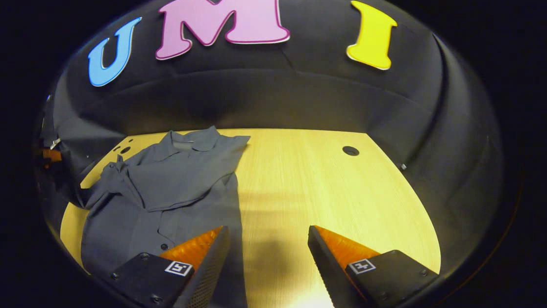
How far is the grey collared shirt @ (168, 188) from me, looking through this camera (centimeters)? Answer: ~27.7 centimeters
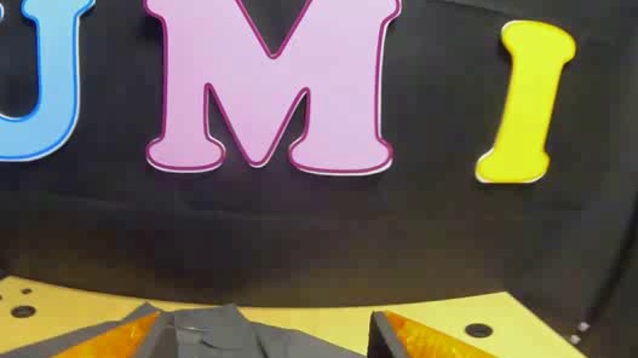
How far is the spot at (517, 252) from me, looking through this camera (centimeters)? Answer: ~70.2 centimeters
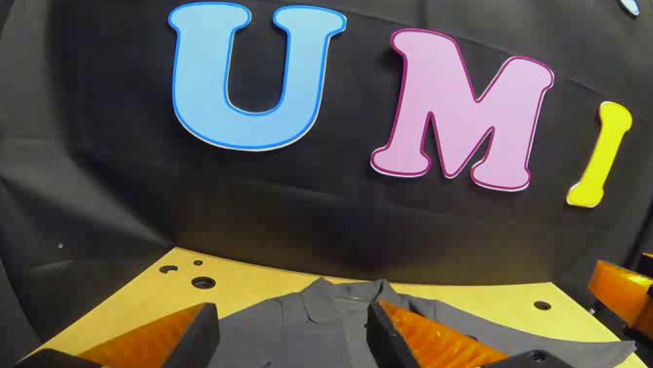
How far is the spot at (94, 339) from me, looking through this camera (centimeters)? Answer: ~34.2 centimeters
